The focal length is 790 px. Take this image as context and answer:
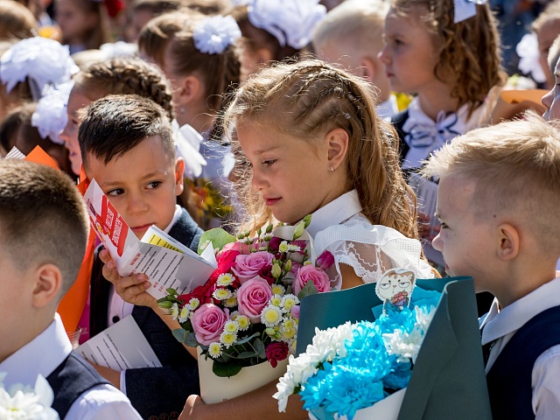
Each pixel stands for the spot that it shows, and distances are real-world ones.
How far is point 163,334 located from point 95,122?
33.0 inches

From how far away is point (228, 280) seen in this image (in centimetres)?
229

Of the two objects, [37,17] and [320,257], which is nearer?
[320,257]

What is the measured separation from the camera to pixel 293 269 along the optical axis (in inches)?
91.7

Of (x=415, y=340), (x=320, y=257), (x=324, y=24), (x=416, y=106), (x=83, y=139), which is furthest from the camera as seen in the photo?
(x=324, y=24)

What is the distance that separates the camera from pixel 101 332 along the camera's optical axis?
2787mm

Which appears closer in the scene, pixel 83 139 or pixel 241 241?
pixel 241 241

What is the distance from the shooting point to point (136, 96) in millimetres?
3191

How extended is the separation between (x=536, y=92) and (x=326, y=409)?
2.29 m

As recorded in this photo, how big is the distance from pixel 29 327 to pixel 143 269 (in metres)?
0.50

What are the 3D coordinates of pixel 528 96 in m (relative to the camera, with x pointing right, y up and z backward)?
(1.10, 0.50, -3.50)

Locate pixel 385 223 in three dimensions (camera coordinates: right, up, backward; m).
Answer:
(0.35, -0.04, -2.59)

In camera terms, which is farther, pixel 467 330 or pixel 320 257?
pixel 320 257

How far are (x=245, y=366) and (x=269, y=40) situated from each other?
3.45 metres

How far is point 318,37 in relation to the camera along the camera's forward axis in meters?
5.09

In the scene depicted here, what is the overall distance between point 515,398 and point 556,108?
3.79 feet

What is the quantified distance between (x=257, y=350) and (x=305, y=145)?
28.0 inches

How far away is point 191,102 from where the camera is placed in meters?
4.62

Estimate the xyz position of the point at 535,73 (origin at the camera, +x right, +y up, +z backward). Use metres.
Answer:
(1.61, 0.86, -4.93)

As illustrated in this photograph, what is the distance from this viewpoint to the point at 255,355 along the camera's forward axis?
219 cm

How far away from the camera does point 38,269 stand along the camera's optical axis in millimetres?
1947

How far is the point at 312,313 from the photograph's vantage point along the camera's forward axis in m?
1.96

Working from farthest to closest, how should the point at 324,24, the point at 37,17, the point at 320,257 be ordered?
the point at 37,17
the point at 324,24
the point at 320,257
